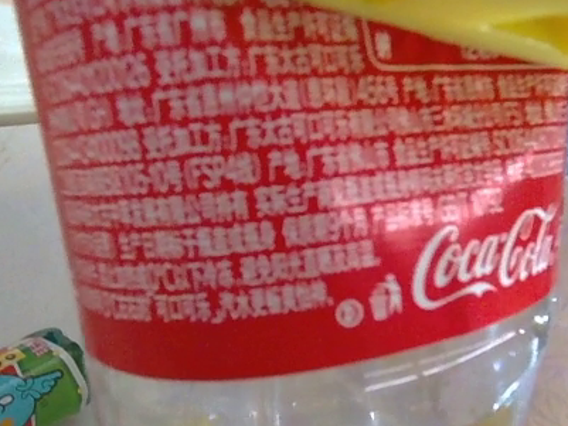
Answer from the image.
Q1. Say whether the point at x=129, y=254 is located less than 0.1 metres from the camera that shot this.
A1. yes

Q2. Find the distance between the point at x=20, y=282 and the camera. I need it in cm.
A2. 47.1 centimetres

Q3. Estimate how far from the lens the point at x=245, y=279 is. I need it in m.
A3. 0.059 metres

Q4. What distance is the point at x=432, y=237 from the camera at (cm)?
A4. 6.2 centimetres

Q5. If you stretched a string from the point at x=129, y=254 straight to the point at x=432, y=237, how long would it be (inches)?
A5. 1.3 inches

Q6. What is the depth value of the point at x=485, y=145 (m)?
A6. 0.063 metres

